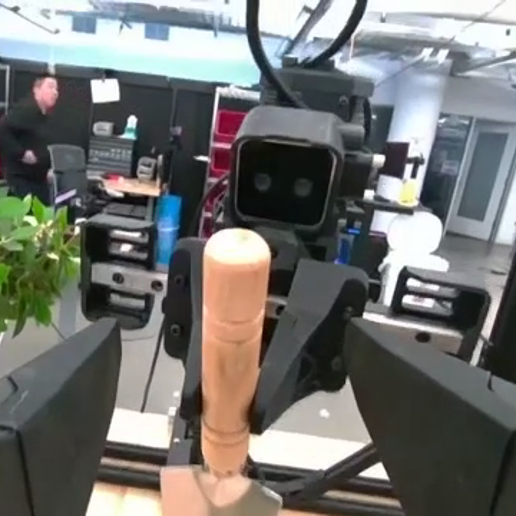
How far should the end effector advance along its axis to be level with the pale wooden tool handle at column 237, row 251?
0.009 m
